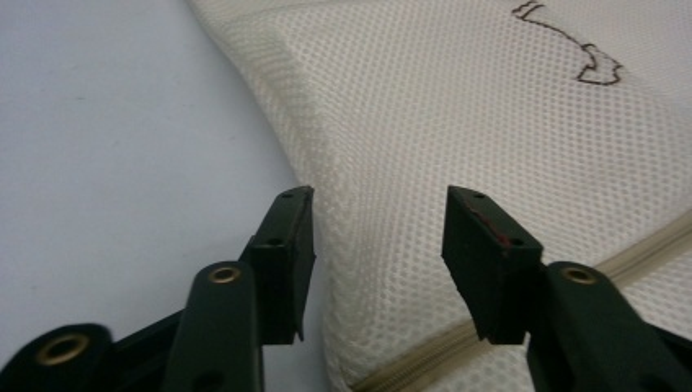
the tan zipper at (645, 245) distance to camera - 15.6 centimetres.
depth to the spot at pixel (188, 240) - 14.2 centimetres.
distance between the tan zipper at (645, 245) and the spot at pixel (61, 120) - 27.7 centimetres.
